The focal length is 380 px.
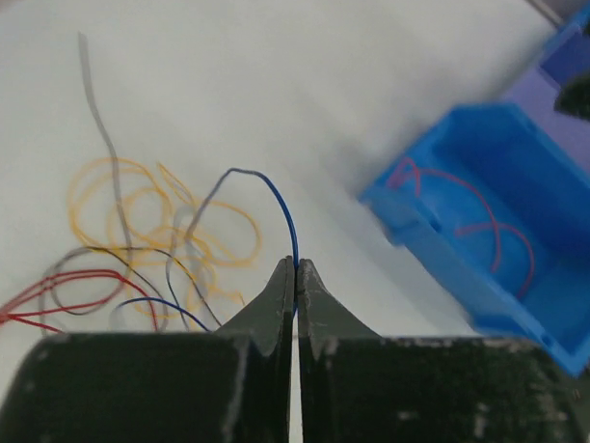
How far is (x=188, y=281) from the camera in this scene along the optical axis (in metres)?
0.41

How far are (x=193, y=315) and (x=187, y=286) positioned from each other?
1.23 inches

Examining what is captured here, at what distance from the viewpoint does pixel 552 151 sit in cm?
34.8

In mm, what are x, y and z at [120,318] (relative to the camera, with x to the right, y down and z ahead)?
(-184, 101, 395)

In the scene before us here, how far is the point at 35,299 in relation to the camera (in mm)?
391

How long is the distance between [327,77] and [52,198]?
346mm

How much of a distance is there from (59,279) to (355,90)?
0.40 meters

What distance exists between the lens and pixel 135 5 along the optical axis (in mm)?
462

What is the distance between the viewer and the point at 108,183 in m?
0.42

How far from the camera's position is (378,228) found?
0.44m

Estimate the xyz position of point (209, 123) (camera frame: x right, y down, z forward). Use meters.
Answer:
(-0.100, -0.115, 0.442)

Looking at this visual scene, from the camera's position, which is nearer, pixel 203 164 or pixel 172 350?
pixel 172 350

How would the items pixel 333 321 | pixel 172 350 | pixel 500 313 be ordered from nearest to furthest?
pixel 172 350 → pixel 333 321 → pixel 500 313

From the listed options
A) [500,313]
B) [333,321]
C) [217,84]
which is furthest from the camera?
[217,84]

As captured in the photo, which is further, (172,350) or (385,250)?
(385,250)

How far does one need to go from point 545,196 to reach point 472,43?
0.23 metres

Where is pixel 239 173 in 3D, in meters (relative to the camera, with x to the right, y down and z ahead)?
(-0.064, -0.055, 0.435)

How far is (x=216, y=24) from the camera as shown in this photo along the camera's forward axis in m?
0.47

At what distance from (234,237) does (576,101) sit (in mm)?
337

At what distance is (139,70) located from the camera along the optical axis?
17.60 inches

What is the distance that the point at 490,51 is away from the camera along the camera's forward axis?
494 mm

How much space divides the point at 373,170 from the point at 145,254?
27.7 cm

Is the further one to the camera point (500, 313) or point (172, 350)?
point (500, 313)
